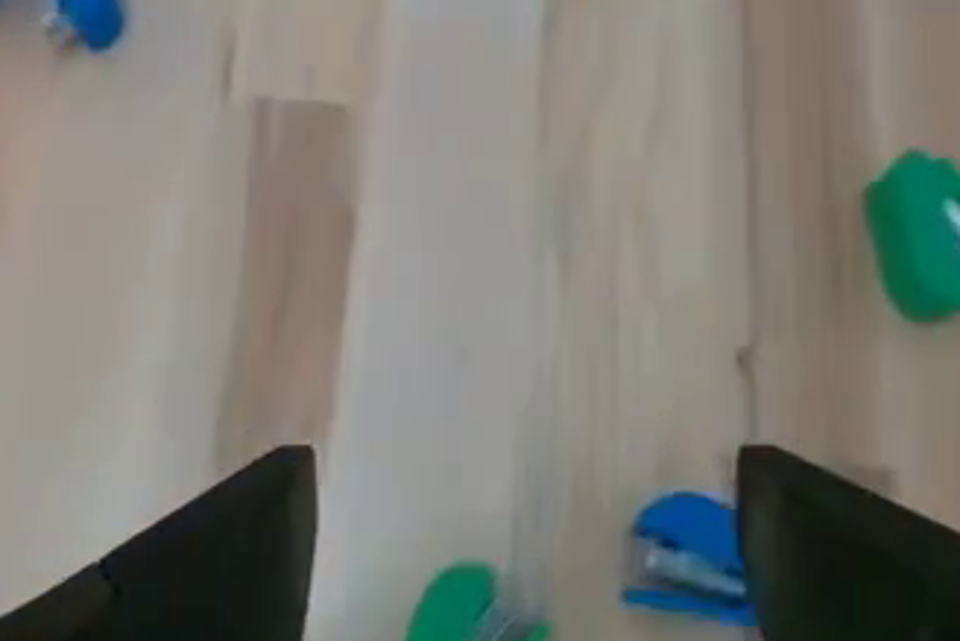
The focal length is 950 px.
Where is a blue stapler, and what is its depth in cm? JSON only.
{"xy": [689, 578], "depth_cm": 19.8}
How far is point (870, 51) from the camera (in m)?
0.253
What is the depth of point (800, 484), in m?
0.093
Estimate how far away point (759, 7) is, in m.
0.257
